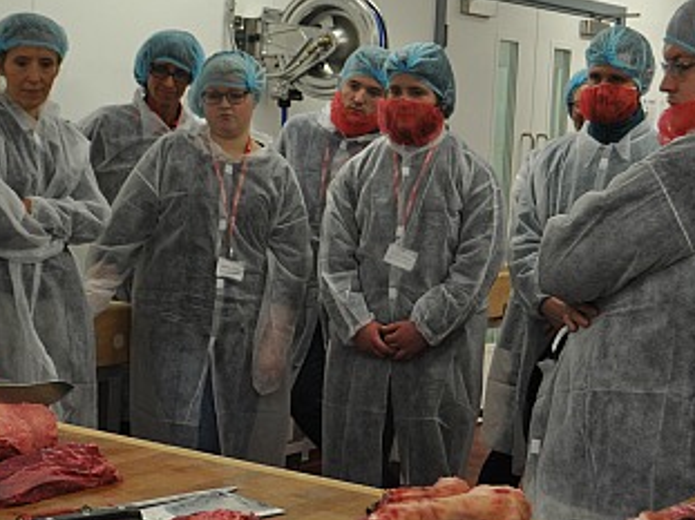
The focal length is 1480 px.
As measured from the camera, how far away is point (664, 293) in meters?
2.57

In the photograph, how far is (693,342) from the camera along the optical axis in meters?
2.57

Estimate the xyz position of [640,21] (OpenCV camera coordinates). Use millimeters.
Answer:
(2031, -1658, 10424)

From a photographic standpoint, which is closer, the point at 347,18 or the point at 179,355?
the point at 179,355

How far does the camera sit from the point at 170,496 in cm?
227

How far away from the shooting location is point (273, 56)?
6835 mm

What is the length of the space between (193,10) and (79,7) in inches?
29.5

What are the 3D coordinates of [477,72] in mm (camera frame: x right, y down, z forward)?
(750, -1088, 8660)

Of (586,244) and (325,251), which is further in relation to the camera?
(325,251)

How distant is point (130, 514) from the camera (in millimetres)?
2080

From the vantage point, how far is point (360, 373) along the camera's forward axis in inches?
183

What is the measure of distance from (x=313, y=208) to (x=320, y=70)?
1.38 meters

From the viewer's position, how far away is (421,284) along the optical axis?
4611 mm

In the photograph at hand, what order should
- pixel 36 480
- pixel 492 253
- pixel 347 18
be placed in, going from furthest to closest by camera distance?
pixel 347 18, pixel 492 253, pixel 36 480

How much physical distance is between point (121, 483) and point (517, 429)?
2844 millimetres

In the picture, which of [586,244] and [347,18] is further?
[347,18]

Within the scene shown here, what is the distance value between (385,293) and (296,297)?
0.37m

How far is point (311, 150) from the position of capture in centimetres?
579

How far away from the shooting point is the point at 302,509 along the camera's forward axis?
7.43ft

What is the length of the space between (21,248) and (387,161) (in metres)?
1.18

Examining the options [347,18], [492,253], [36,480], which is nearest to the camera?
[36,480]

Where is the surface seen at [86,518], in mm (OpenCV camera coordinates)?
(-363, 360, 2027)

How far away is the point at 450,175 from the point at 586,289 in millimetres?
2069
